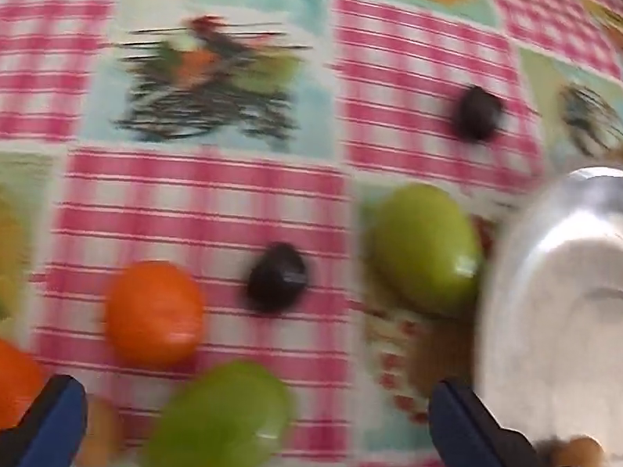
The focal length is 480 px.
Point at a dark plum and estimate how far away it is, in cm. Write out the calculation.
Location: (277, 278)
Edges: (256, 313), (297, 249)
Size in pixels = sqrt((297 - 256)^2 + (313 - 249)^2) = 76 px
Real size ≈ 2.8 cm
Distance = focal length * real size / size in pixels = 480 * 2.8 / 76 = 17.7 cm
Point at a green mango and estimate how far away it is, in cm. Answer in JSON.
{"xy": [218, 431], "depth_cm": 13.7}
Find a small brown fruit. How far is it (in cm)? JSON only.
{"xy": [101, 435], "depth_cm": 14.0}
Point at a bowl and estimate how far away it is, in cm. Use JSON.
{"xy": [610, 310], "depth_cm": 20.4}
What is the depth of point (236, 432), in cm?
13.8
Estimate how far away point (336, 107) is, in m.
0.223
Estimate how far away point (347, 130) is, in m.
0.219
